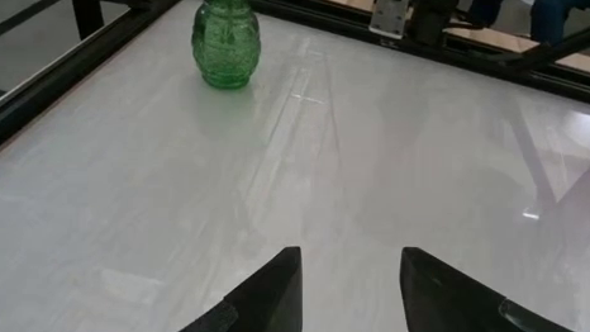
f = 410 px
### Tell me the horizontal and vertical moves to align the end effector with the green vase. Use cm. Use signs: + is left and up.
(10.0, 7.6)

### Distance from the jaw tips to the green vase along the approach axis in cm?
35.3

